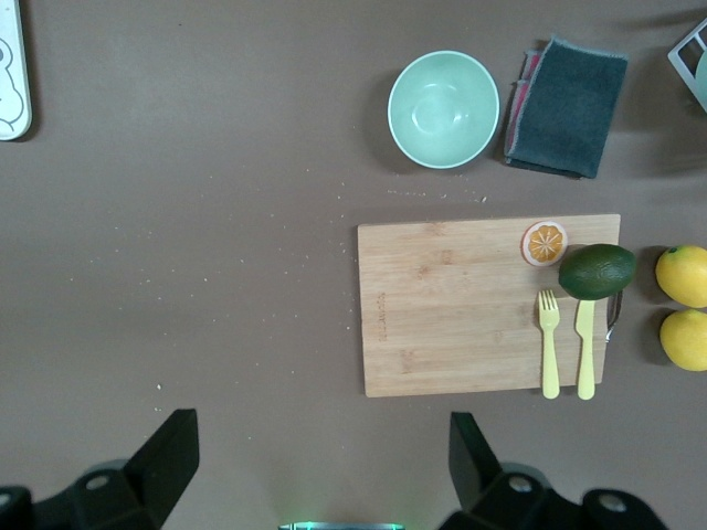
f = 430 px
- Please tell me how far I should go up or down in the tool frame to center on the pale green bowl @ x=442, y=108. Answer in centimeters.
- Up 20.4 cm.
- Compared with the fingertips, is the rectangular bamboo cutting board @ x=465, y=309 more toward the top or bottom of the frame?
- Top.
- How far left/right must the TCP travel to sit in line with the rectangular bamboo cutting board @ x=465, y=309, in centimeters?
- Right 15.7 cm.
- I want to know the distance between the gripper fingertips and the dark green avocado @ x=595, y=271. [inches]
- About 17.1 in.
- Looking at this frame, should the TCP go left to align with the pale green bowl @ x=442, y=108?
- No.
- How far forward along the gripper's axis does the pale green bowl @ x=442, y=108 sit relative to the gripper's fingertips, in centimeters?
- About 35.7 cm.
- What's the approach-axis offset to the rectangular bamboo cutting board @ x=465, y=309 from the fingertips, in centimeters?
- About 39.0 cm.
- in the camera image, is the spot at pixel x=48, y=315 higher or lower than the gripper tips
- Higher.
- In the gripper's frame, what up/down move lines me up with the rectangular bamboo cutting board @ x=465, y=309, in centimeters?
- Down 4.2 cm.
